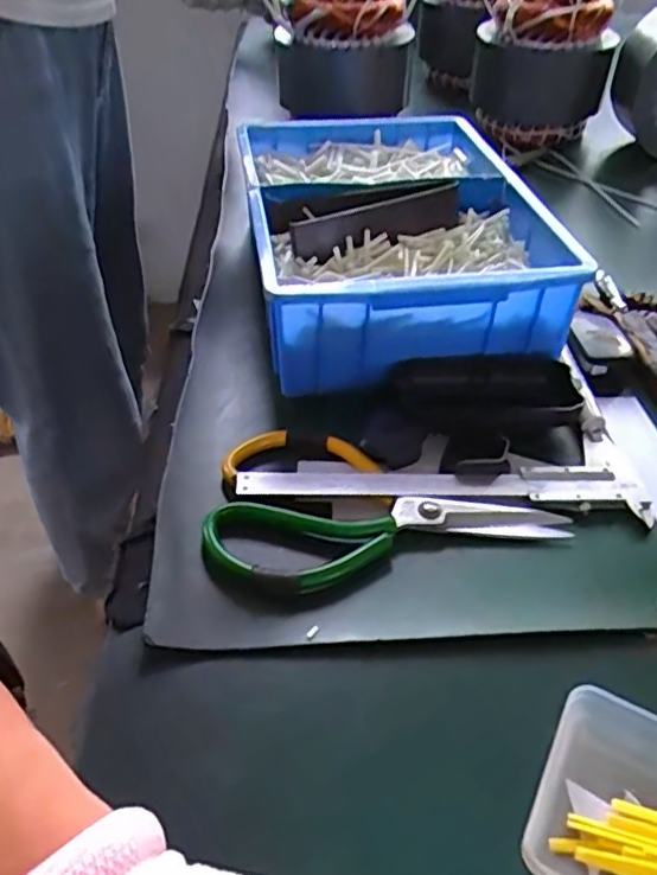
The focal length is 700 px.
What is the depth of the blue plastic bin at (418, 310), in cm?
54.1
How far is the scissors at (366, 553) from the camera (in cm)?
36.4
